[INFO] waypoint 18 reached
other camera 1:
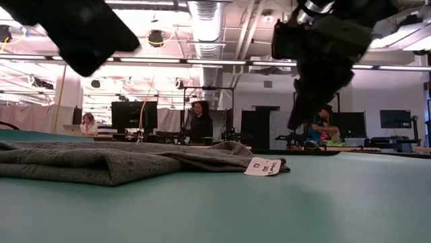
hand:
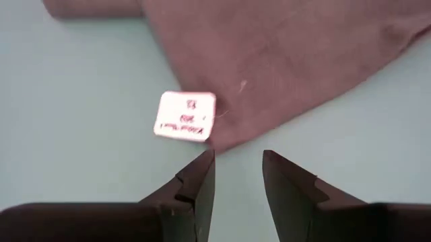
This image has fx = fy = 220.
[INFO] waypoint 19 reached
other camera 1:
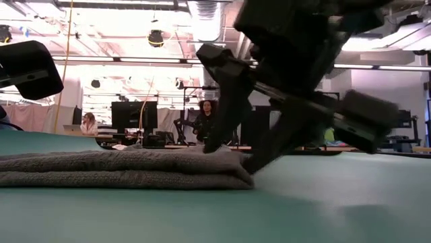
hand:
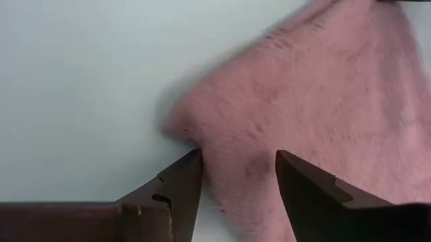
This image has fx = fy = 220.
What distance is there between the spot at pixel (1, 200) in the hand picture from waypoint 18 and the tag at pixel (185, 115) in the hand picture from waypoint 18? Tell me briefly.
I'd say 18.3cm.
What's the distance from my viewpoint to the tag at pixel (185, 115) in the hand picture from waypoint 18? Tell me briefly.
About 17.9cm.
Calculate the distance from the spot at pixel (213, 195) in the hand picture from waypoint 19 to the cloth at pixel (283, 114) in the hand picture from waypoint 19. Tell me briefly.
The distance is about 6.4cm.
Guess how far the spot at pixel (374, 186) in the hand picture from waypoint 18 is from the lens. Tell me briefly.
It's 15.5cm away.
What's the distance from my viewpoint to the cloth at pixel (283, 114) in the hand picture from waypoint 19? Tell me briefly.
Estimated at 13.5cm.
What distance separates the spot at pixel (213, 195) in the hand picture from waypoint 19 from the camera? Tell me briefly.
The spot at pixel (213, 195) in the hand picture from waypoint 19 sits about 11.7cm away.
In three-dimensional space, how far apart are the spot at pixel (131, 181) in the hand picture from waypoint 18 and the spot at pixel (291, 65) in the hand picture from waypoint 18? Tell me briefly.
About 16.4cm.
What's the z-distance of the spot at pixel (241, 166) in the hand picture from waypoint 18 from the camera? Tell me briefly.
Approximately 17.3cm.
